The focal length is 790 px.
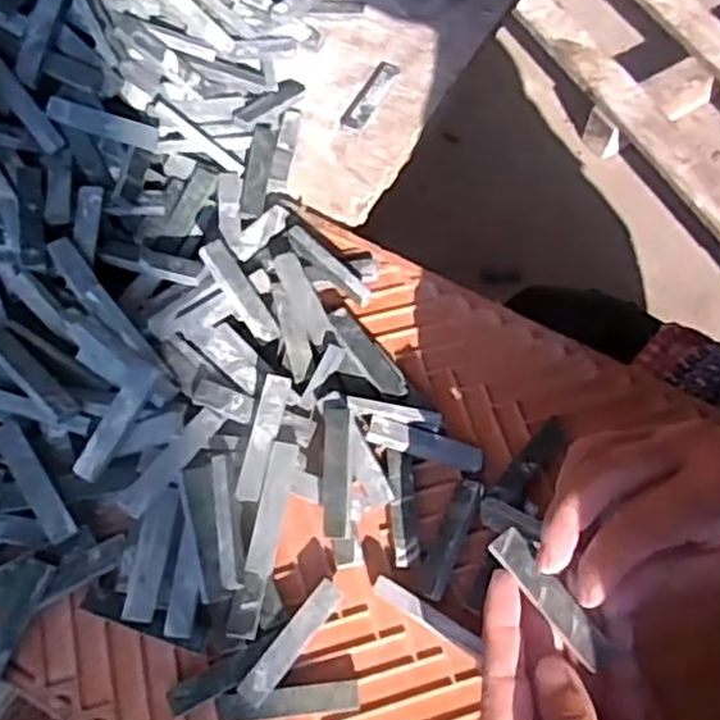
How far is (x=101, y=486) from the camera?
0.403 m

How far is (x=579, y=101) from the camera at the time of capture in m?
1.086

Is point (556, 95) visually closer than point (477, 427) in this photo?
No

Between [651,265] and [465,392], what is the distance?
0.689 metres

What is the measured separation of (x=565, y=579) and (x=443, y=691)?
0.319 ft

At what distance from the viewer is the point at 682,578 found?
307mm

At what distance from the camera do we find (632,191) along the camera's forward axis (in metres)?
1.068

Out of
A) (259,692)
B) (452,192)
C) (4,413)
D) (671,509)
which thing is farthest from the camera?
(452,192)

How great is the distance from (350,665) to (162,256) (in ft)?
0.778

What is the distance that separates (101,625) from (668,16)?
1.124m

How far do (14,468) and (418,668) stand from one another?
21.7cm

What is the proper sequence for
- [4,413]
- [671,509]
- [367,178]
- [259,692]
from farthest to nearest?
[367,178], [4,413], [259,692], [671,509]

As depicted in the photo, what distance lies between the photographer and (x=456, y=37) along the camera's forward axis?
552 millimetres

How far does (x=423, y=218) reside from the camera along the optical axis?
1.079m

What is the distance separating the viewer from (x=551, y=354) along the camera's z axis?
447 mm

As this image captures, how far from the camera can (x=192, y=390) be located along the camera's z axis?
1.355 ft

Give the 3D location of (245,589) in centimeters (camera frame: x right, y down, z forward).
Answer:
(-5.4, 10.9, 37.8)

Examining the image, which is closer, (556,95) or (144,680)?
(144,680)

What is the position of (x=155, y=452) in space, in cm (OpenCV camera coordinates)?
(-10.1, 4.6, 39.5)

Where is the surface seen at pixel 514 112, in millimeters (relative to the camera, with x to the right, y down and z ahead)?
(219, -352, 1107)

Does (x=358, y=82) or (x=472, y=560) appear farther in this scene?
(x=358, y=82)

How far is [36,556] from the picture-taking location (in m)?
0.386

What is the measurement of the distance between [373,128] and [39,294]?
23.5 centimetres
